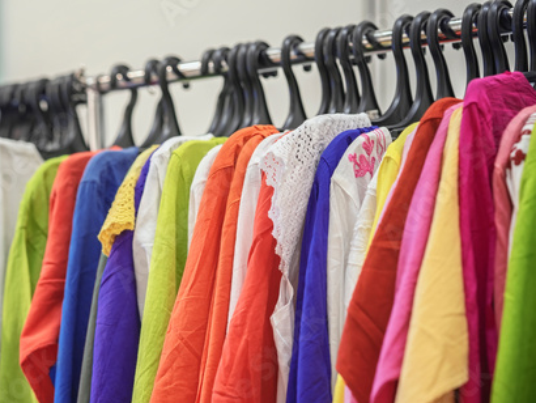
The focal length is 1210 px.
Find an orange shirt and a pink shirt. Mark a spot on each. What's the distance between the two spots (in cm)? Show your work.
Orange shirt: at (383, 271), depth ≈ 140.0 cm
Pink shirt: at (407, 284), depth ≈ 136.8 cm
Gap in the image plane ≈ 2.6 cm
Depth gap = 140.0 − 136.8 = 3.2 cm
Total distance = √(gap in the image plane² + depth gap²) = √(2.6² + 3.2²) = 4.1 cm
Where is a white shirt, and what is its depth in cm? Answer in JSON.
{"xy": [290, 221], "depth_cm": 151.9}
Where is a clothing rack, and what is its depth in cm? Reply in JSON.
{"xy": [271, 55], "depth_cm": 183.6}
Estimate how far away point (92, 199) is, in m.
1.766
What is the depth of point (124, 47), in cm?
246.2
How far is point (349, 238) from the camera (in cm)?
151.7
